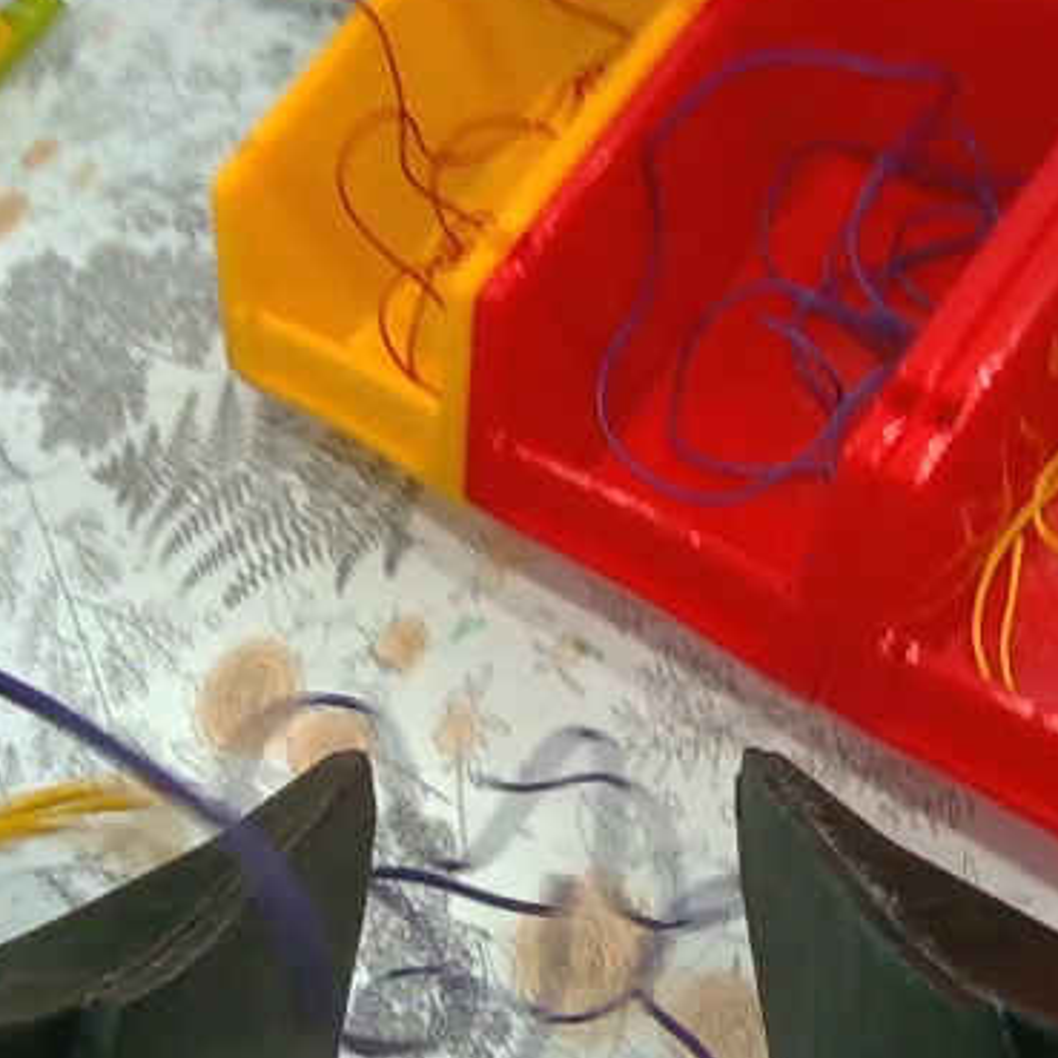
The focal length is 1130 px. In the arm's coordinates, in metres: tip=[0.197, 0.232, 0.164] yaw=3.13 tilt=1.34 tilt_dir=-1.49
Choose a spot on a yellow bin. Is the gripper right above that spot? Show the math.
Yellow bin: pixel (526, 35)
Where the gripper would land: (787, 964)
Offset right in the picture: about -0.057 m
Offset up in the picture: about 0.318 m
Picture right, in the arm's axes = (cos(yaw), sin(yaw)) = (cos(3.13), sin(3.13)) = (-1.000, 0.012)
Picture up, in the arm's axes = (-sin(yaw), cos(yaw)) = (-0.012, -1.000)
Move = offset right * picture right + offset up * picture up = -0.057 * (-1.000, 0.012) + 0.318 * (-0.012, -1.000) = (0.053, -0.319) m
Target = tip + move = (0.197, 0.232) + (0.053, -0.319) = (0.250, -0.087) m
Length of the move = sqrt(0.053^2 + (-0.319)^2) = 0.323 m
Lined up (within 0.02 m)? 0.323 >= 0.02, so no
